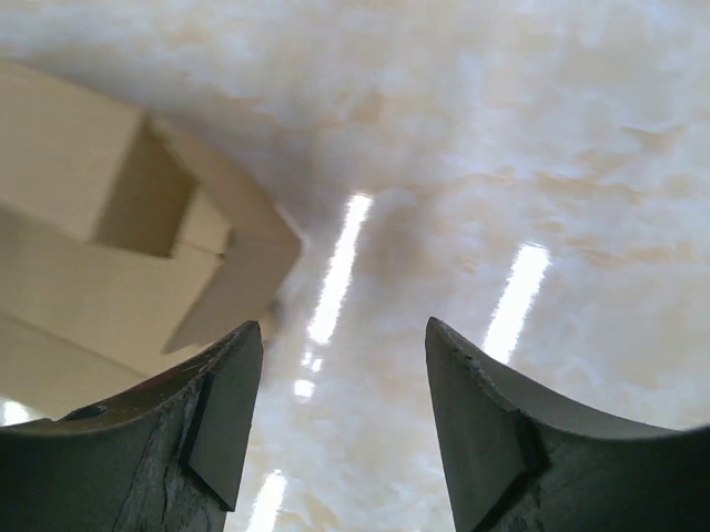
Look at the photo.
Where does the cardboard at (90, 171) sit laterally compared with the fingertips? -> My estimate is 8.8 cm to the left.
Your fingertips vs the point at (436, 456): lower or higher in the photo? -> The fingertips are higher in the photo.
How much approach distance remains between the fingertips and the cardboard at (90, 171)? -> Close to 4.2 cm.
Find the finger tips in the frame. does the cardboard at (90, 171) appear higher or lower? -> The cardboard at (90, 171) is higher in the frame.
